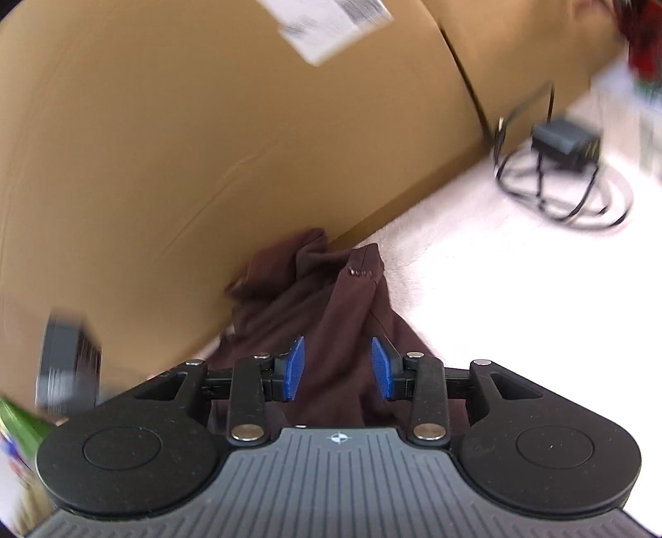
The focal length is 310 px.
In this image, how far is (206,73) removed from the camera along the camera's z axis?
0.20 m

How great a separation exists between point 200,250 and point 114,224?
0.11m

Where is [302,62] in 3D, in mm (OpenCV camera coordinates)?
(-30, -177, 206)

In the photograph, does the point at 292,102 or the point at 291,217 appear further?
the point at 291,217

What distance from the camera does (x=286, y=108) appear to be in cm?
23.7

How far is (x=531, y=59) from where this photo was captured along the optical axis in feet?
0.71

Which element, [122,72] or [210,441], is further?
[122,72]

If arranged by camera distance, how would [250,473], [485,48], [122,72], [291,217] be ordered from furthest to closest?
[291,217] > [485,48] > [122,72] > [250,473]

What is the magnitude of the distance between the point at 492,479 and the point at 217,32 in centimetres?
29.2

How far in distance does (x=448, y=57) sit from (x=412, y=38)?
40mm

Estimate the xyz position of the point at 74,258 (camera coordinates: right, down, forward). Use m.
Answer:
(-0.343, -0.026, 0.290)

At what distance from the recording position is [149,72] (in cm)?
17.7

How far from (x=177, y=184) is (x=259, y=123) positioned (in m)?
0.10

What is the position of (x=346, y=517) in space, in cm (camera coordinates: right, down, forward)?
(0.1, 3.7, 3.7)

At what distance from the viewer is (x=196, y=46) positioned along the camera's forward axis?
17.5 cm

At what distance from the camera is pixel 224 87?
0.683ft

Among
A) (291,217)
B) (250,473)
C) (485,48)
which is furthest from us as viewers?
(291,217)

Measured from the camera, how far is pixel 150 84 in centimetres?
18.5

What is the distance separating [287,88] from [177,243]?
0.694 ft

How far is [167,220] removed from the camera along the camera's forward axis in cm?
29.5

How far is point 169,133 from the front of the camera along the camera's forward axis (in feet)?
0.73

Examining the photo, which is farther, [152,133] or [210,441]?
[152,133]

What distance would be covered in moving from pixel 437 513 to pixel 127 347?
0.56 metres
